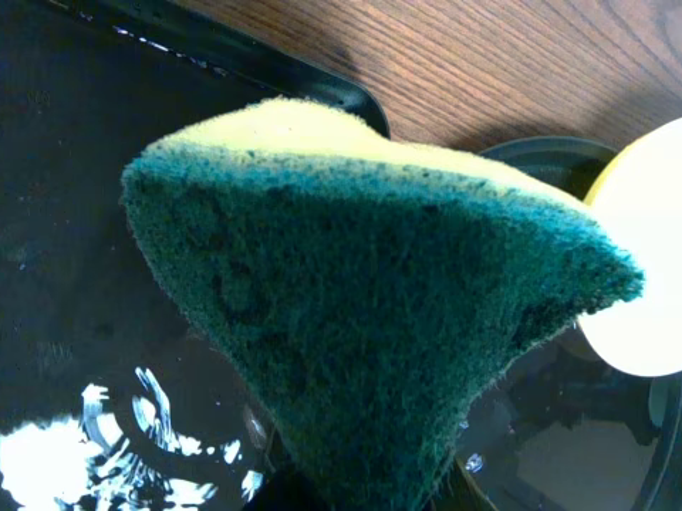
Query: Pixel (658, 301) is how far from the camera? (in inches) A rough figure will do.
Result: 13in
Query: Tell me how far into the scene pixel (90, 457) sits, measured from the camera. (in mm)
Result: 209mm
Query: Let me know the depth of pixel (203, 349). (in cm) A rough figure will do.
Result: 22cm
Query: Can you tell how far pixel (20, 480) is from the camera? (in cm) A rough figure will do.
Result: 20cm
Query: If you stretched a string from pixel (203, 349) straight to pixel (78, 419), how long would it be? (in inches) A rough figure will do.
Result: 2in
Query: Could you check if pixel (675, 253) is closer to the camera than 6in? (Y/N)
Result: N
